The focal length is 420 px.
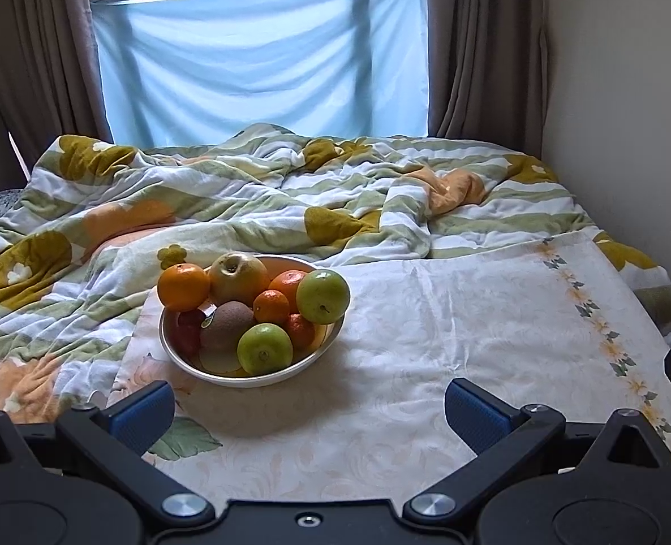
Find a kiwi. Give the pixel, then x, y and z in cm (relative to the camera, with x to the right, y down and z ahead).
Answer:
(226, 324), at (-10.6, 5.1, 40.0)

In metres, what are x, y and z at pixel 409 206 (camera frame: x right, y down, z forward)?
(0.166, -0.148, 0.932)

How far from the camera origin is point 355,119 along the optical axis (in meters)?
1.612

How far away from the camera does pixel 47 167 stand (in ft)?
3.229

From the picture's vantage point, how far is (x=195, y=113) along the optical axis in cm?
152.2

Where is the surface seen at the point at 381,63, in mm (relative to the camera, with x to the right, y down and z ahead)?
(188, -815, 1495)

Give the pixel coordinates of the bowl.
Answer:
(195, 364)

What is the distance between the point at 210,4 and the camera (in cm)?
127.9

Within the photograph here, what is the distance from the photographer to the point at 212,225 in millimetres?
885

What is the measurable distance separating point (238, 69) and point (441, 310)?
1.362 meters

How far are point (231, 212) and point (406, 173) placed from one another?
1.530ft

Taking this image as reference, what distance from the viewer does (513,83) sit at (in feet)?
4.519

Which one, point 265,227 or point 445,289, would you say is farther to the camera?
point 265,227

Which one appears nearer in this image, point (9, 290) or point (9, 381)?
point (9, 381)

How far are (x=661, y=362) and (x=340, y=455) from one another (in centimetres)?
38.0

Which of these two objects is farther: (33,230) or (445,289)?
(33,230)

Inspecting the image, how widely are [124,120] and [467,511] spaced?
1.791m

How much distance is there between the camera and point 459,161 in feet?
4.079

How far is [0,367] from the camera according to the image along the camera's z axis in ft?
2.040
